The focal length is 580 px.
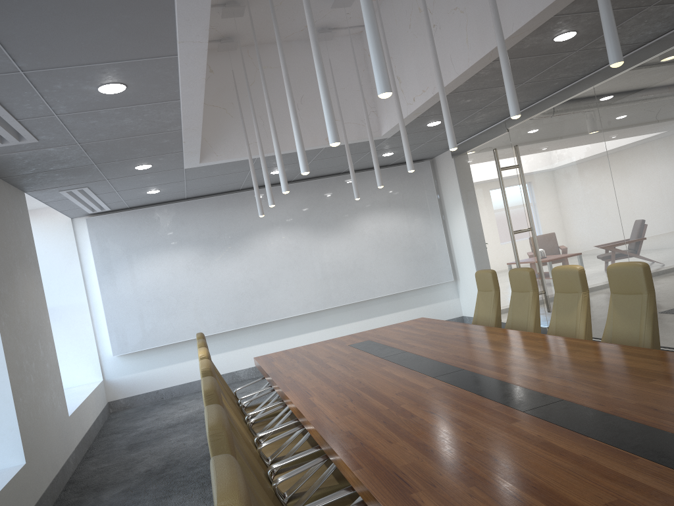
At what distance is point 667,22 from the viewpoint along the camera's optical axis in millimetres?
5607

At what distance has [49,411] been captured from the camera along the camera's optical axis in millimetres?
6553

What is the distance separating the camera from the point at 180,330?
10.5 m

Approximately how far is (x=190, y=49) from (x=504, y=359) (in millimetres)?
3206

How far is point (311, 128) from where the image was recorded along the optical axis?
8162mm

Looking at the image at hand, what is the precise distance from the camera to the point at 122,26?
11.3 ft

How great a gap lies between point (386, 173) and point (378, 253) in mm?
1605

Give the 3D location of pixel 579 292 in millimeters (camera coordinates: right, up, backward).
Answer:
(2252, -364, -5419)

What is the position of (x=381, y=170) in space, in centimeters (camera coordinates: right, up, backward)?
(88, 164, -1155)

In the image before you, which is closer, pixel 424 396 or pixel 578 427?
pixel 578 427

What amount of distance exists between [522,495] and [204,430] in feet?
20.5

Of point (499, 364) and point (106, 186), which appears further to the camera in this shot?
point (106, 186)

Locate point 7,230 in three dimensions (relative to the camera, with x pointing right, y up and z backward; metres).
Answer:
(-3.58, 0.24, -6.35)

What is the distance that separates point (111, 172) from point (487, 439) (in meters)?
6.00

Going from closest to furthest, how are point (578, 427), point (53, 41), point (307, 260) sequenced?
1. point (578, 427)
2. point (53, 41)
3. point (307, 260)

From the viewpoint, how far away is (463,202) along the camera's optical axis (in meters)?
11.0

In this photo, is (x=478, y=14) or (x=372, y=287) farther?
(x=372, y=287)

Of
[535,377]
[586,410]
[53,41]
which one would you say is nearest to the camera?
[586,410]

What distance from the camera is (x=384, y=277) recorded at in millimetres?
11453

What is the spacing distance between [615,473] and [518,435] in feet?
2.04

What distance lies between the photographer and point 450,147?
5.03 m

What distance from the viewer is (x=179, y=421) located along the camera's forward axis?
8596 millimetres

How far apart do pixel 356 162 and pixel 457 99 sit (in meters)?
3.58
